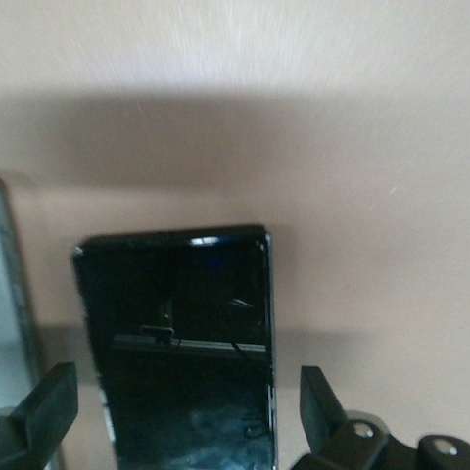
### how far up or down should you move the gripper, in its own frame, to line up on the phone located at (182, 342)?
Approximately 2.3 cm up.

